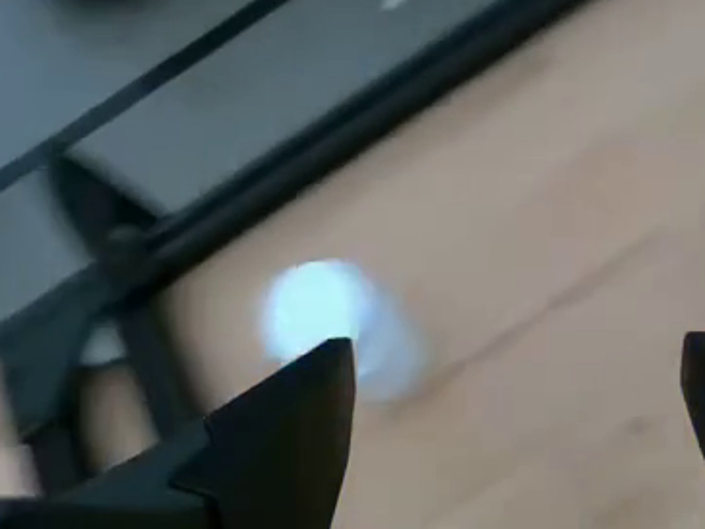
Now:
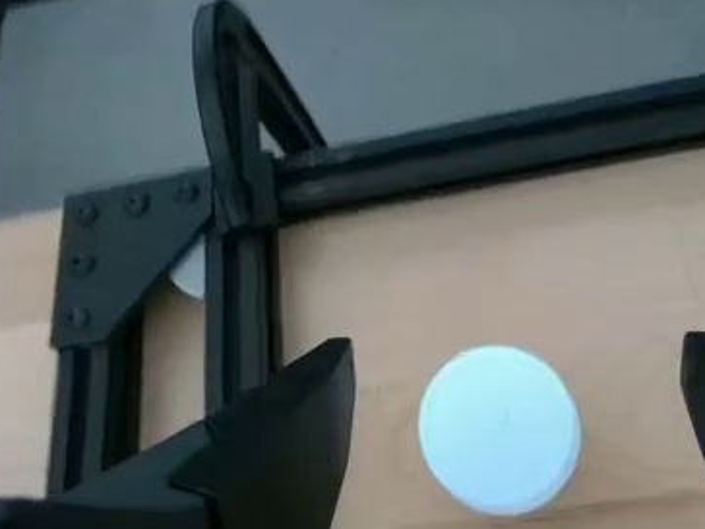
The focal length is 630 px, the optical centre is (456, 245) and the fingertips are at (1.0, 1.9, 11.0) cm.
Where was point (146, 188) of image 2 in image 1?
[46, 301]
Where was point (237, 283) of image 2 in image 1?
[141, 342]
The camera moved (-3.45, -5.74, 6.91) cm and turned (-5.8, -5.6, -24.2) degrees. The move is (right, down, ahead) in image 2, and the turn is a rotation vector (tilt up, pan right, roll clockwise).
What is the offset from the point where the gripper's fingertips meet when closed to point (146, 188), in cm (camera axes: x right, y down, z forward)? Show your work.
Same point in image 1: (46, 301)
Lens distortion: small
Without the rotation = (46, 301) rotated by (5.8, 5.6, 24.2) degrees = (149, 85)
Disparity in y = 85 − 188 = -103 px
Pixels from centre = 85 − 245 = -160 px
Depth = (focal length × move down − pixels from centre × move ahead) ÷ disparity = (630 × (-5.74) − (-160) × 6.91) ÷ (-103) = (-3616.2 − (-1105.6)) ÷ (-103) = -2510.6 ÷ (-103) = 24.4 cm
Right of the camera = (x − centre x) × depth ÷ focal length = (146 − 456) × 24.4 ÷ 630 = -12.0 cm
Down from the camera = (y − centre y) × depth ÷ focal length = (188 − 245) × 24.4 ÷ 630 = -2.2 cm
Offset = (right, down, depth) − fingertips = (-12.0, -2.2, 24.4) − (1.0, 1.9, 11.0) = (-13.0, -4.1, 13.4) cm
Between the fingers? no
